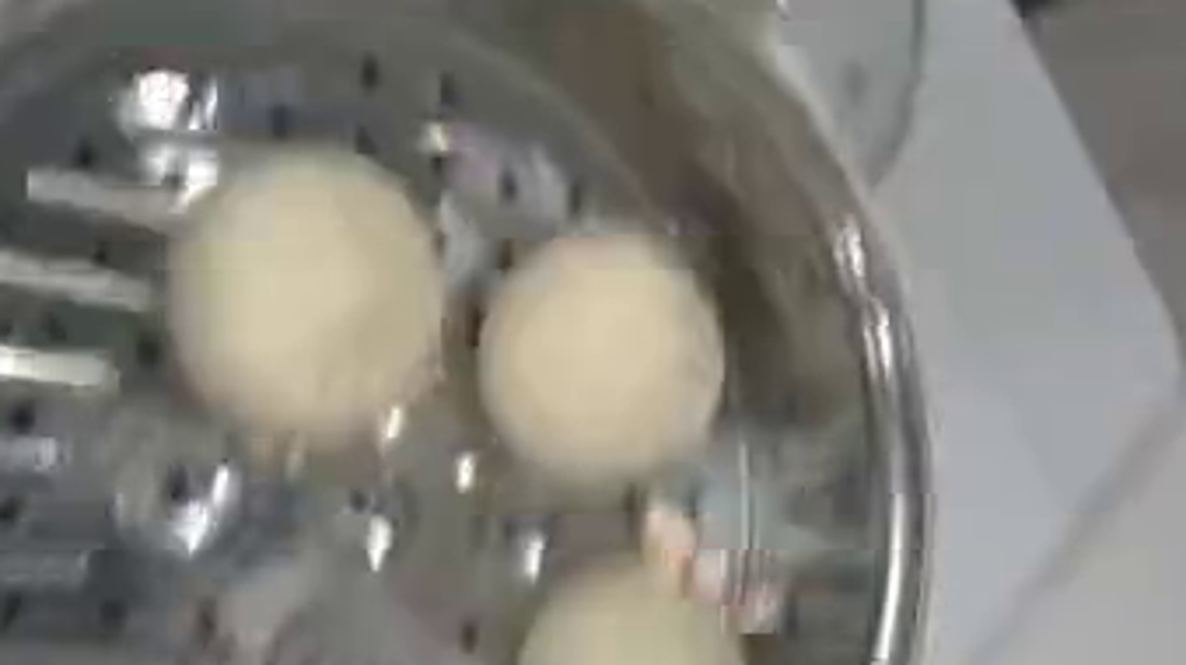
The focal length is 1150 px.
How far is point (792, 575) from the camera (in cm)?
35.0
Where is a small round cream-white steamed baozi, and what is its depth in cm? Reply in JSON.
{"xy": [306, 264], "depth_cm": 27.6}
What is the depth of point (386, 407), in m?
0.294
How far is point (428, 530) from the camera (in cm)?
33.1
